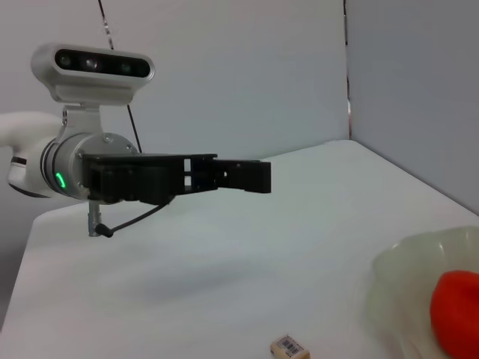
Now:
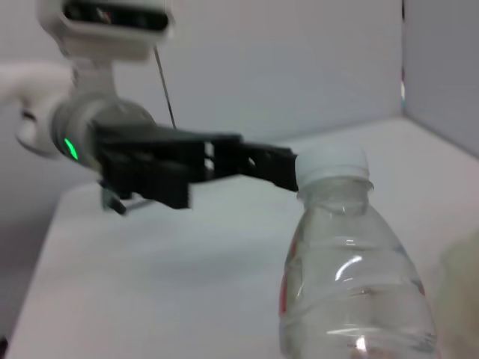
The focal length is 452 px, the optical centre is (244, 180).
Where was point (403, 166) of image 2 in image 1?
[349, 183]
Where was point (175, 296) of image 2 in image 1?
[146, 311]
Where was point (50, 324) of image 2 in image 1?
[31, 343]
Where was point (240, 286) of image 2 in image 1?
[205, 299]
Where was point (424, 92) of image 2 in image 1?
[367, 115]
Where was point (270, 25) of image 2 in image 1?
[227, 57]
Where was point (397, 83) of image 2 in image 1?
[343, 107]
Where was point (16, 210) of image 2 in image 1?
out of view
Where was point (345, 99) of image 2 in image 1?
[298, 122]
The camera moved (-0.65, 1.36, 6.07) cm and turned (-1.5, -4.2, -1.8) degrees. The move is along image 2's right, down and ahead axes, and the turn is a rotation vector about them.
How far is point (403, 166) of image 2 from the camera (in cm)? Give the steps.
Same point in image 1: (349, 183)
Lens distortion: small
Without the rotation = (349, 183) rotated by (1.5, 4.2, 1.8) degrees = (385, 175)
Shift in x = 385 - 403 = -18 px
Pixels from centre = 385 - 244 = 141 px
Depth = (focal length · move right - pixels from centre · move ahead) / shift = (452 · (-0.65) - 141 · 6.07) / (-18) = (-293.8 - 855.87) / (-18) = -1149.67 / (-18) = 63.9 cm
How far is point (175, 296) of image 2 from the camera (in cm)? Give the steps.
Same point in image 1: (146, 311)
Lens distortion: small
Without the rotation = (146, 311) rotated by (1.5, 4.2, 1.8) degrees = (177, 294)
Shift in x = 177 - 175 = 2 px, too small to triangulate
Depth ≈ 46.6 cm
